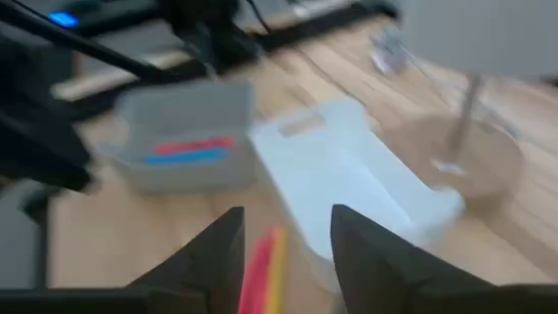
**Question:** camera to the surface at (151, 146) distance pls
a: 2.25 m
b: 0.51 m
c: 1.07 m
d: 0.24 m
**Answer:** b

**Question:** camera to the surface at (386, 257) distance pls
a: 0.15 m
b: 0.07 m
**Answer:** b

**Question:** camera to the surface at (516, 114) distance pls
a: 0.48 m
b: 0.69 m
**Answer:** a

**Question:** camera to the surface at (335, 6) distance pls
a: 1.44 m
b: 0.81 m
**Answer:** b

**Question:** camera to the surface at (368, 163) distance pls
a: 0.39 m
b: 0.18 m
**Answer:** a

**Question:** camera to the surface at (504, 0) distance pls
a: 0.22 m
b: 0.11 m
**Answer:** a

